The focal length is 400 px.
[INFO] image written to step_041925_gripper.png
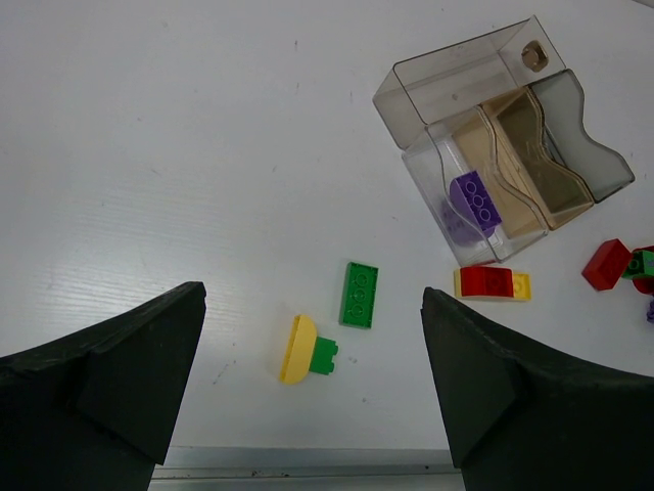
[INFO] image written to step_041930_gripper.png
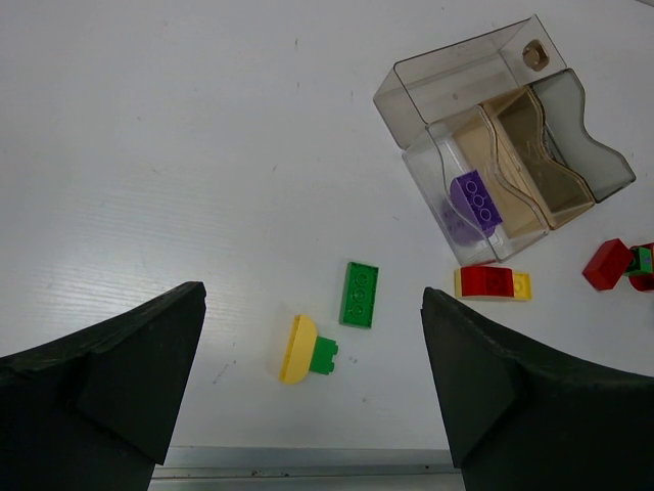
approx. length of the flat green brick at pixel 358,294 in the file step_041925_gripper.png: 6.4 centimeters
